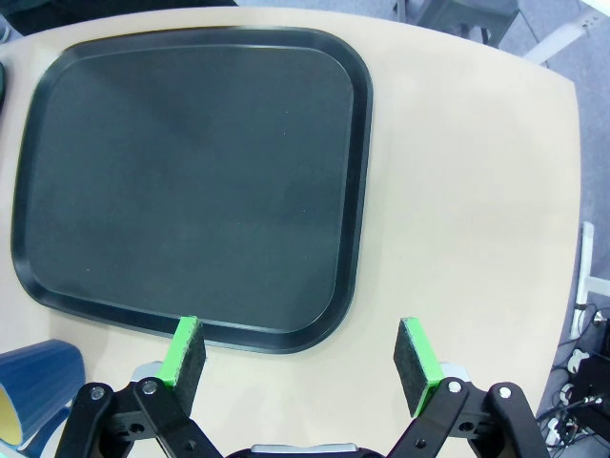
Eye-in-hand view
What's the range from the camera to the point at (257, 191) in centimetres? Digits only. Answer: 27.5
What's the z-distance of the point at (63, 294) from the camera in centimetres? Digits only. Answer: 28.2
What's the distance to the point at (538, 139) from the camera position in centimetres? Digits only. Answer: 27.3
